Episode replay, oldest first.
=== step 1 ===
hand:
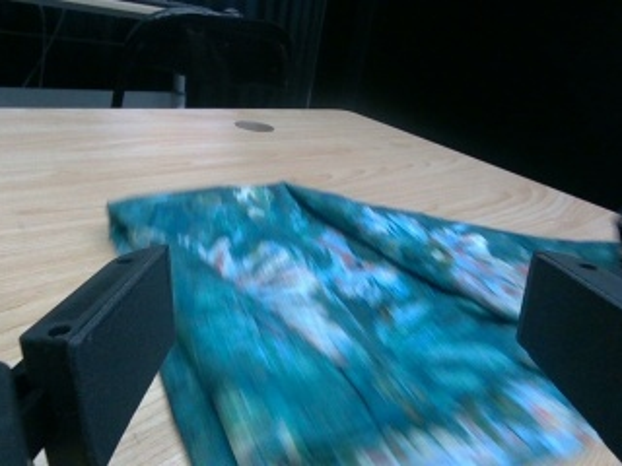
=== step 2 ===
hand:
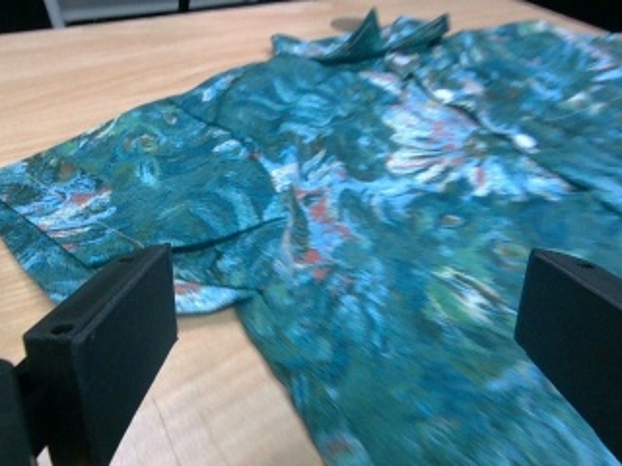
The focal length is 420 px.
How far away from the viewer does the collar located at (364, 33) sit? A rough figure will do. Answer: Approx. 31cm.
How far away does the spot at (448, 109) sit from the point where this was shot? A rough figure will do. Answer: Approx. 29cm.
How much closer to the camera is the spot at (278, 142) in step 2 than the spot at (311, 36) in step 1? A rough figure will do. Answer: 139cm.
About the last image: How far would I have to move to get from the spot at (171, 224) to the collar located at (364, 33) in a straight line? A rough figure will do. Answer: Approx. 22cm.
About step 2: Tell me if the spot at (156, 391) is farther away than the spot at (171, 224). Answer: No.
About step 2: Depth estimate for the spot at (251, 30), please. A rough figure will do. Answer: Approx. 38cm.
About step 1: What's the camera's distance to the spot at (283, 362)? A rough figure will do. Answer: Approx. 17cm.
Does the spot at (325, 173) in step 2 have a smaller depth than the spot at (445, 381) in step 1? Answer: No.
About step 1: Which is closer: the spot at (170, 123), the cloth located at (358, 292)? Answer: The cloth located at (358, 292).
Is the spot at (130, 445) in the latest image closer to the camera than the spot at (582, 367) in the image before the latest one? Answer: No.
